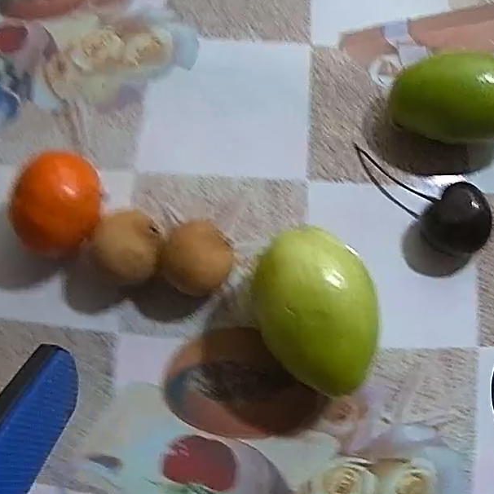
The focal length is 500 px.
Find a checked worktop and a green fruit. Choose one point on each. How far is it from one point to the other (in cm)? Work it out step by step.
Checked worktop: pixel (239, 118), depth ≈ 19.5 cm
Green fruit: pixel (317, 307), depth ≈ 14.1 cm
Offset in the image plane ≈ 6.8 cm
Depth offset = 19.5 - 14.1 = 5.4 cm
Distance = √(offset in the image plane² + depth offset²) = √(6.8² + 5.4²) = 8.7 cm
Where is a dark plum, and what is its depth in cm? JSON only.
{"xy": [456, 218], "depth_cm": 16.8}
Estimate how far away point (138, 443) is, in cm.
15.7
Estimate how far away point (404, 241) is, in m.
0.183
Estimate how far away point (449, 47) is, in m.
0.209
